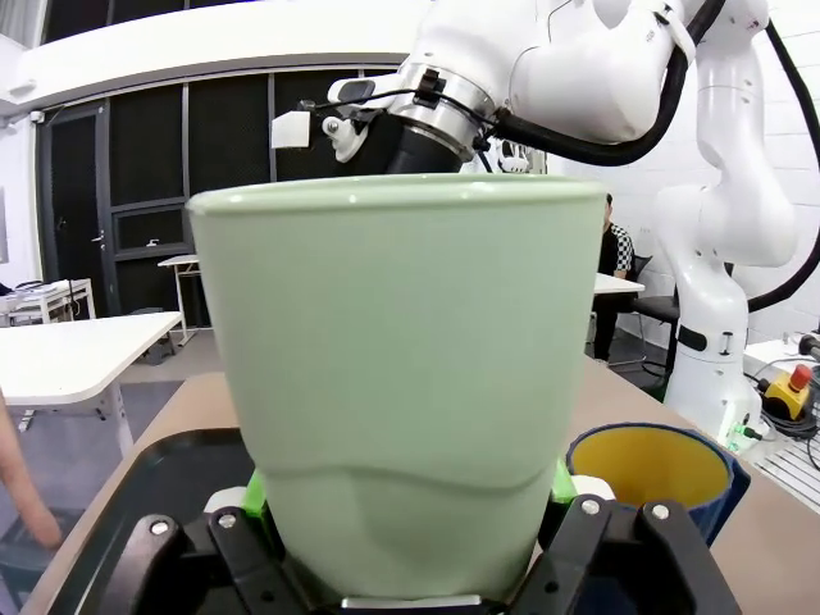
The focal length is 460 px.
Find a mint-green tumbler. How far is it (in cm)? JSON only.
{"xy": [400, 317], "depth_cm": 6.3}
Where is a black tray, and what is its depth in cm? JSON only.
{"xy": [177, 473], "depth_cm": 37.3}
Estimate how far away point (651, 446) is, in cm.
20.5
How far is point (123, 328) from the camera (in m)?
0.95
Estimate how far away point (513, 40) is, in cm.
32.7
